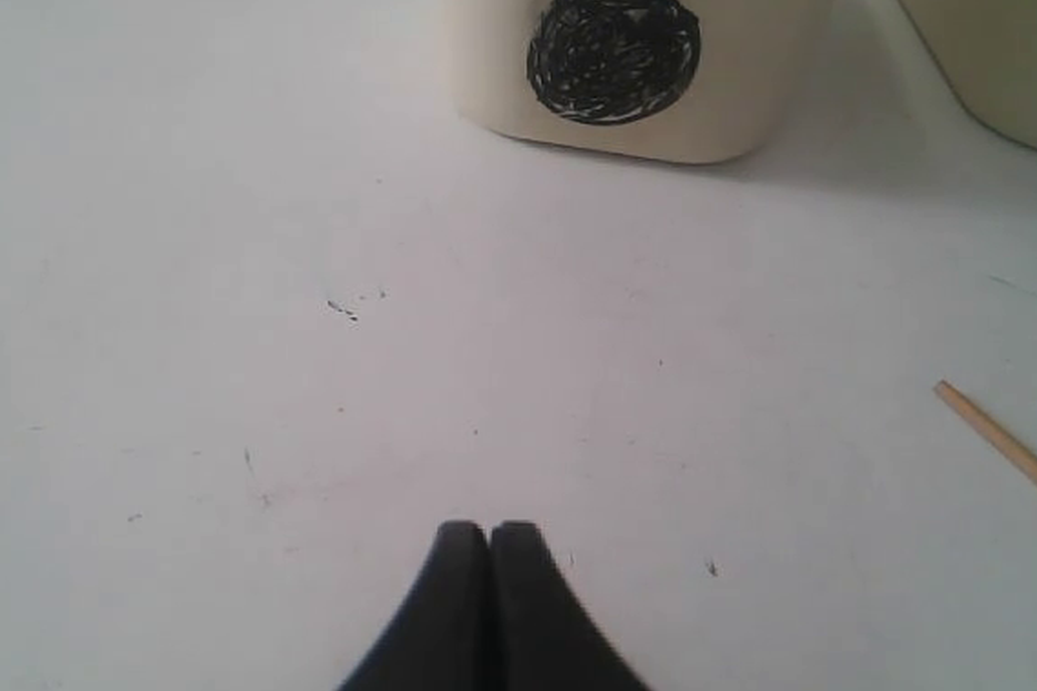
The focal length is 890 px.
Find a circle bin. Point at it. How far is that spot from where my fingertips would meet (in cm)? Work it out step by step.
Where the fingertips would meet: at (486, 587), depth ≈ 12.0 cm
Circle bin: at (644, 53), depth ≈ 26.8 cm
Ahead = object depth − fingertip depth = 26.8 − 12.0 = 14.8 cm
Right of the fingertips ≈ 4.9 cm
Down from the fingertips ≈ -11.9 cm
Total distance = √(ahead² + right² + down²) = √(14.8² + 4.9² + (-11.9)²) = 19.6 cm
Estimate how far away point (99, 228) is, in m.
0.282
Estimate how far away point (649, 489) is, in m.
0.232
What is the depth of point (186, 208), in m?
0.289
